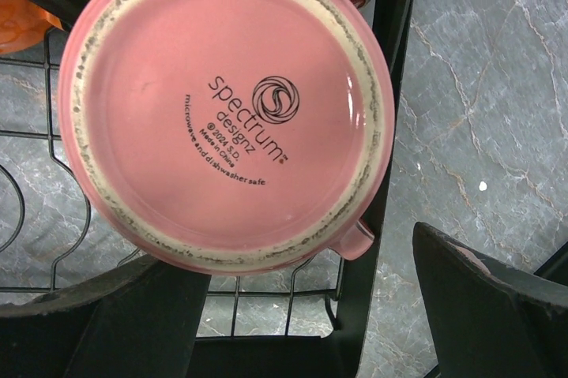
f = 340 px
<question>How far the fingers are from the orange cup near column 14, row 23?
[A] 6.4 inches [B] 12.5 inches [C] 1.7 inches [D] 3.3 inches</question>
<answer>A</answer>
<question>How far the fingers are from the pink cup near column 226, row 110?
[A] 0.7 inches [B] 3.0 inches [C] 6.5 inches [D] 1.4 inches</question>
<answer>B</answer>
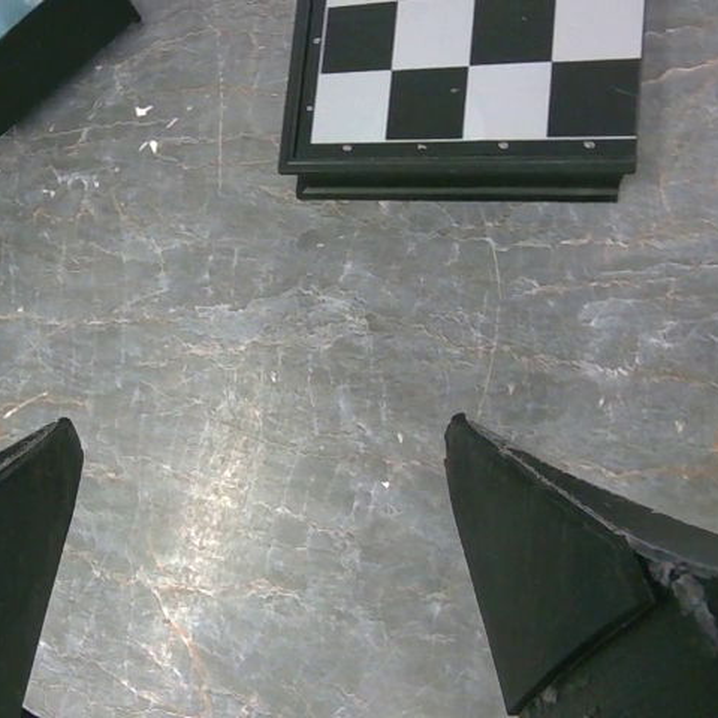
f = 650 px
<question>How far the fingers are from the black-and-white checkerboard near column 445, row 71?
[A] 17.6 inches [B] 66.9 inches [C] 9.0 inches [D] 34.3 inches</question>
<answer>C</answer>
